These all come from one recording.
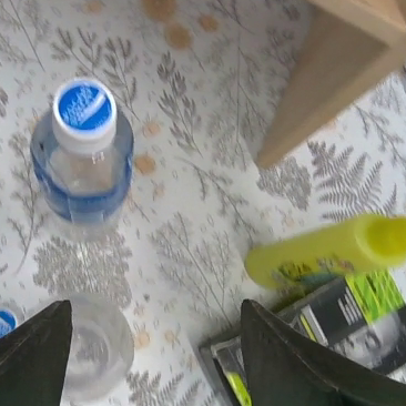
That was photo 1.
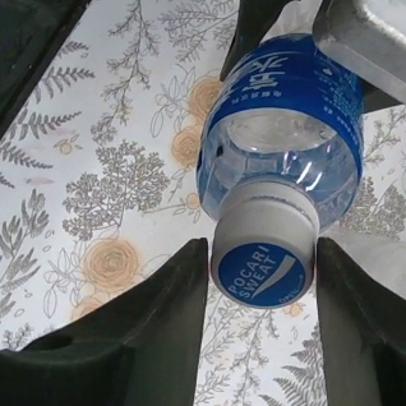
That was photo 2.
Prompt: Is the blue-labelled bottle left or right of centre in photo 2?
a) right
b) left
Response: a) right

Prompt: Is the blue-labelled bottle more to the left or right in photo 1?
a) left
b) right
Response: a) left

